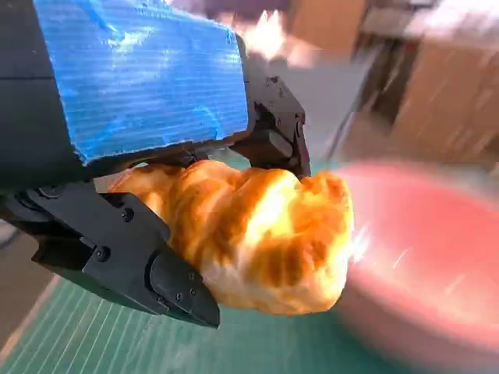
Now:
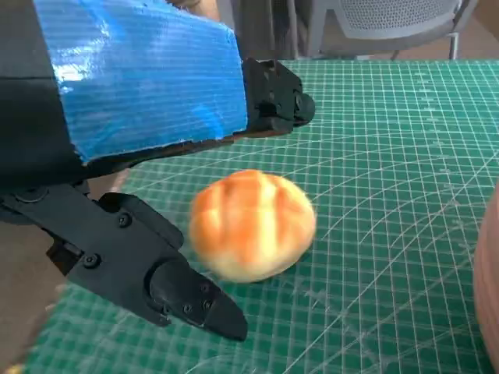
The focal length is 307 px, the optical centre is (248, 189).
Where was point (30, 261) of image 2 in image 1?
[22, 261]
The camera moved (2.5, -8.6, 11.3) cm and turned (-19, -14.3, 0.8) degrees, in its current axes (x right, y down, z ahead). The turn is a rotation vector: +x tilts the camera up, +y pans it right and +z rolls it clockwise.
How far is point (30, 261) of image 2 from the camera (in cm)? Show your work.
In image 1: (22, 261)
Lens distortion: small
With the camera's turn undone = (22, 261) rotated by (19, 14.3, -0.8) degrees = (127, 157)
Shift in y = 157 - 261 = -104 px
Pixels from centre = 157 - 189 = -32 px
Depth = (focal length × move down - pixels from centre × move ahead) / shift = (307 × (-8.6) - (-32) × 11.3) / (-104) = (-2640.2 - (-361.6)) / (-104) = -2278.6 / (-104) = 21.9 cm
